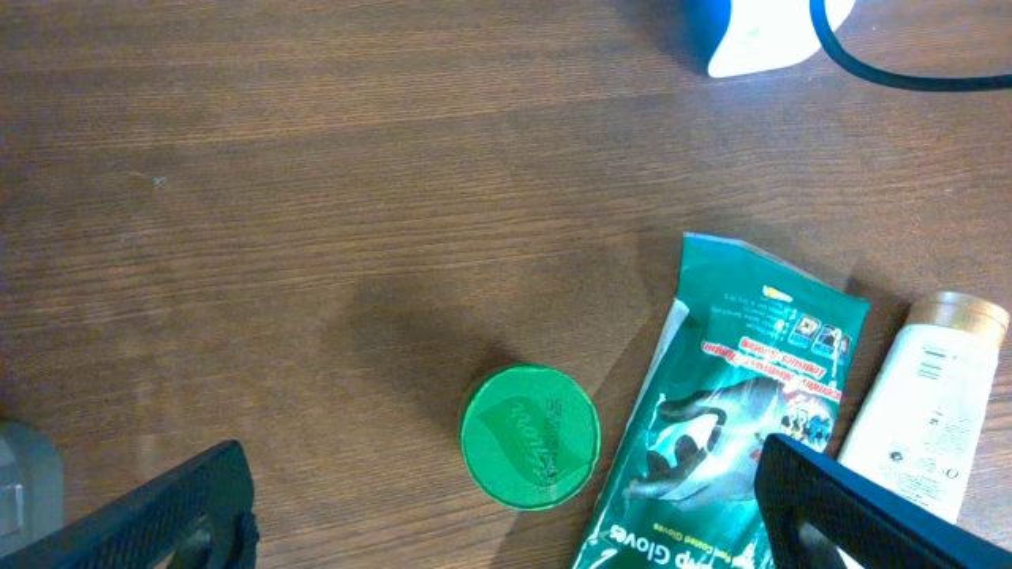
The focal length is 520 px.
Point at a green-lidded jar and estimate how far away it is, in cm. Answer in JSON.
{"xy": [528, 418], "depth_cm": 24.4}
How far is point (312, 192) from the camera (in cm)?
33.1
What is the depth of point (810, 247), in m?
0.361
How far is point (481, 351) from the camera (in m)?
0.325
